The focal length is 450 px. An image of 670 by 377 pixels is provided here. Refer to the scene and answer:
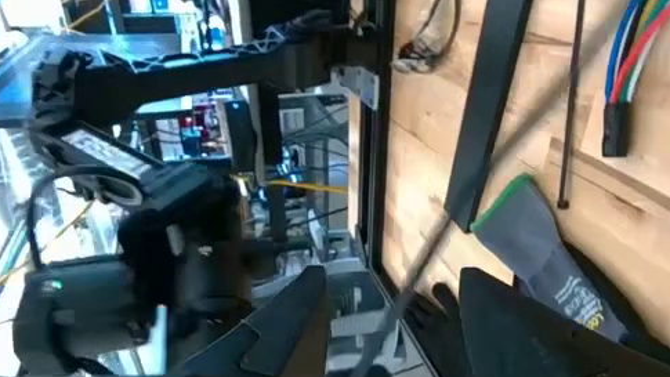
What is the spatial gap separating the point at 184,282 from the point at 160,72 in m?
0.308

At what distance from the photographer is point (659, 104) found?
26.2cm

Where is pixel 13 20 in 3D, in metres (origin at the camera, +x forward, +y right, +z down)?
(4.057, -2.741, -1.435)

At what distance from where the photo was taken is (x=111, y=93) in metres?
0.488

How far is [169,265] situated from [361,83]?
0.470 metres

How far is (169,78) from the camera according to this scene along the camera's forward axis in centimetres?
51.7

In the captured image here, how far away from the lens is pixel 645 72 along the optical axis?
269 mm

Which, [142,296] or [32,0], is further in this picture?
[32,0]

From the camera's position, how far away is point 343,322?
1.919 metres

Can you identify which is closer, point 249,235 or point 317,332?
point 317,332

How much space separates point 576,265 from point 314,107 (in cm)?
273.9

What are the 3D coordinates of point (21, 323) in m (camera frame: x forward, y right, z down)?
(0.261, -0.177, 0.077)

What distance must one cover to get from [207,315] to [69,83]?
307 millimetres

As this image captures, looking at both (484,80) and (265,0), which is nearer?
(484,80)

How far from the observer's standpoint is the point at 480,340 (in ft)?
0.304

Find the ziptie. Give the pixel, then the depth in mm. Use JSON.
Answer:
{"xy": [575, 86], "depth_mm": 324}

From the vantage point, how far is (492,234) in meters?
0.399

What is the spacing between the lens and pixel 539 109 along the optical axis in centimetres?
36.4
